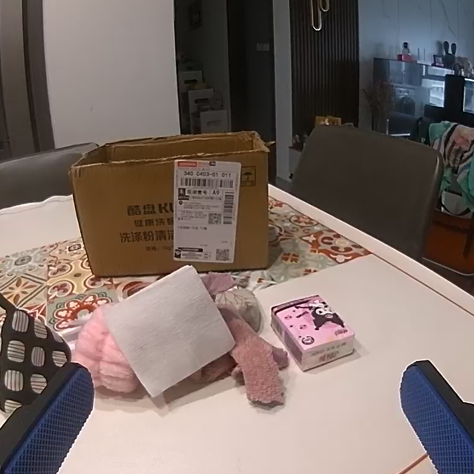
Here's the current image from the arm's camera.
the white cloth square seen at <168, 328> vs the cardboard box seen at <130, 207> nearer camera = white cloth square
the small pink printed carton seen at <316, 336> depth from viewpoint (inches) = 12.2
the white cloth square seen at <168, 328> width estimate (inches) = 3.1
